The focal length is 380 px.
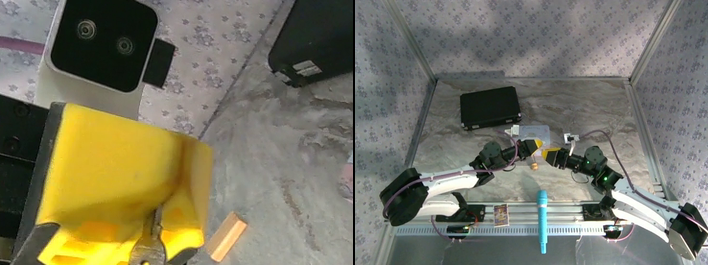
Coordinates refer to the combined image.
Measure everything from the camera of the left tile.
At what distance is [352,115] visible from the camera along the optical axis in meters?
0.405

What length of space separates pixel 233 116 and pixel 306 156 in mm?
245

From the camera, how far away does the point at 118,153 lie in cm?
9.4

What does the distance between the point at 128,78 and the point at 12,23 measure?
584mm

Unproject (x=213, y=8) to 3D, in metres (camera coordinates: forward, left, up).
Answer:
(0.757, -0.074, 0.244)

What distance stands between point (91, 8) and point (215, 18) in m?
0.637

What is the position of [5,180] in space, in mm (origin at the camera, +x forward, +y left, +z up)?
(141, 64, -18)

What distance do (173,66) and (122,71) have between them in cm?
59.0

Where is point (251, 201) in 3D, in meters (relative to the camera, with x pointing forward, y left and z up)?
(0.476, -0.097, -0.090)

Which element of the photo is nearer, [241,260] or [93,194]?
[93,194]

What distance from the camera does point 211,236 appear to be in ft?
1.669

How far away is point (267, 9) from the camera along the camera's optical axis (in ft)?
2.583

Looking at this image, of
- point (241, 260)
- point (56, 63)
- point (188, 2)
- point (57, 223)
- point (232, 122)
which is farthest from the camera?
point (188, 2)

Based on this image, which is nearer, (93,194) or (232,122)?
(93,194)

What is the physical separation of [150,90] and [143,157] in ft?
2.117

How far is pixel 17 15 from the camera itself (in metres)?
0.662

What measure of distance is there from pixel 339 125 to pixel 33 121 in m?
0.357

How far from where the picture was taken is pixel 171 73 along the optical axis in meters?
0.743

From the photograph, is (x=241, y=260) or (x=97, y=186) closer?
(x=97, y=186)

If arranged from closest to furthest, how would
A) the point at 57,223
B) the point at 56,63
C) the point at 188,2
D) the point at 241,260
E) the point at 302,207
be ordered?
the point at 57,223 < the point at 56,63 < the point at 302,207 < the point at 241,260 < the point at 188,2

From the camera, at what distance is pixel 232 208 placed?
0.504 m

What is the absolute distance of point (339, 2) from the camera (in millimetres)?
412

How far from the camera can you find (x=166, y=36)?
736 millimetres
